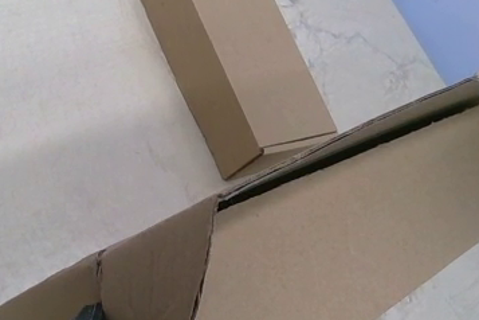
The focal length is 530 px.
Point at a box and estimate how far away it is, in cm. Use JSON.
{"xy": [246, 84], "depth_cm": 39.5}
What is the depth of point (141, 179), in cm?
38.5
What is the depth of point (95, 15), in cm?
41.5
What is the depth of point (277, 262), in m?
0.172
